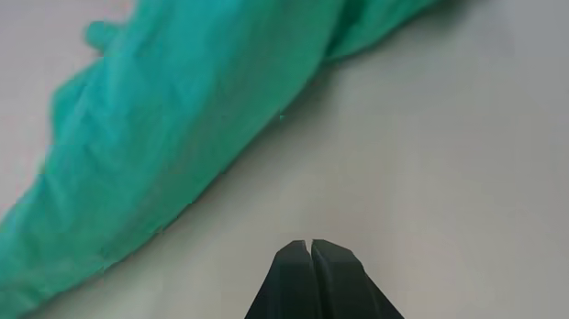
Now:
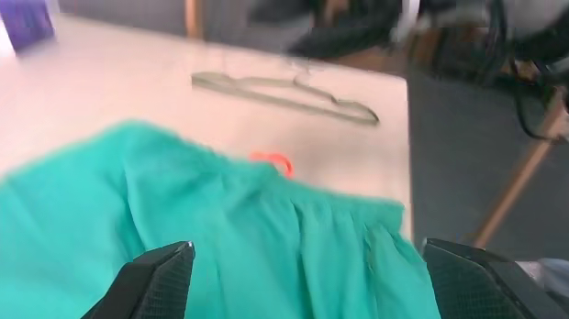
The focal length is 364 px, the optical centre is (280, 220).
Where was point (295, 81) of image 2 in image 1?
out of view
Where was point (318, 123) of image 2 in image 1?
out of view
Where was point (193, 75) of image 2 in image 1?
out of view
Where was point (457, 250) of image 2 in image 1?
on the gripper
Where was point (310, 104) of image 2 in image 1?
out of view
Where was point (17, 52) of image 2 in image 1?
out of view
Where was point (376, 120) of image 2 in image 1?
out of view
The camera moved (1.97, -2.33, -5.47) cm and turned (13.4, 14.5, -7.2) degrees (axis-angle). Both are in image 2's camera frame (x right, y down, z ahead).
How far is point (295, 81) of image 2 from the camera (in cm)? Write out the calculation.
In image 1: out of view, so can't triangulate
Depth ≈ 58.7 cm
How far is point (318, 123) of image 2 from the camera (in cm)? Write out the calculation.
In image 1: out of view, so can't triangulate
Depth ≈ 48.1 cm
